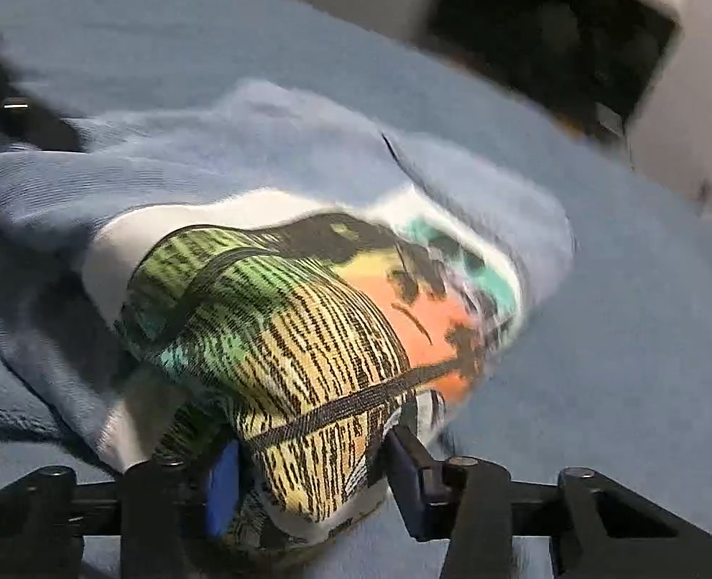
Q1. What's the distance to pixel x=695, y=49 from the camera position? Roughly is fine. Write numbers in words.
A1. one hundred thirty-two centimetres

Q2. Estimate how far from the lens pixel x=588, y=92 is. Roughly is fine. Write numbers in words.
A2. one hundred forty-five centimetres

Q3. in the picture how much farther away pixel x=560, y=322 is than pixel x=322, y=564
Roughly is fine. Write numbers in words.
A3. twenty-eight centimetres

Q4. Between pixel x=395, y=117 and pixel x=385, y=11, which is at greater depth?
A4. pixel x=385, y=11

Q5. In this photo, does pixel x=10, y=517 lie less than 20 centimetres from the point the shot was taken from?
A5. yes

